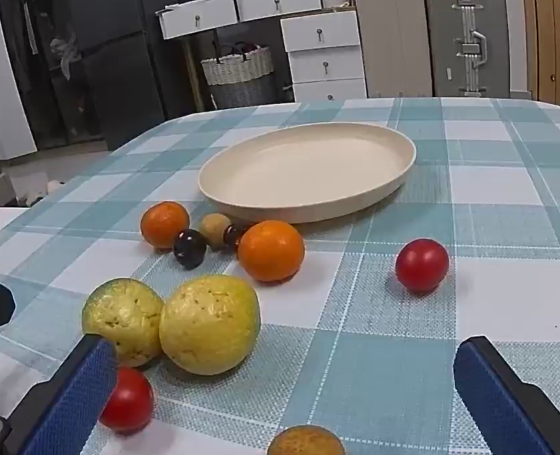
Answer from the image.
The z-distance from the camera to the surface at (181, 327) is 0.179 m.
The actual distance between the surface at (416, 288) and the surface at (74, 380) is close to 0.183 m.
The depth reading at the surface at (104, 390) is 0.098 m.
